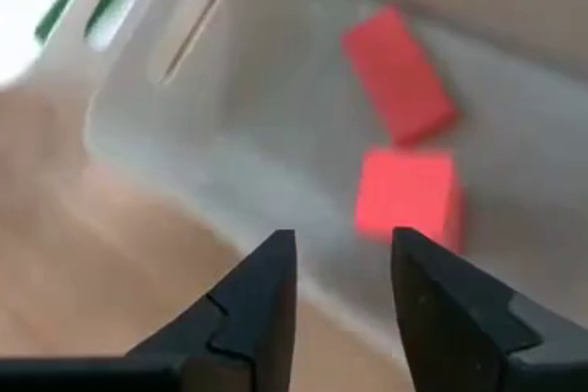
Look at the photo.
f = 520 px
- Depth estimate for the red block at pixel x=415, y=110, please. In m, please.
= 0.226
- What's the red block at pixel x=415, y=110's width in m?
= 0.029
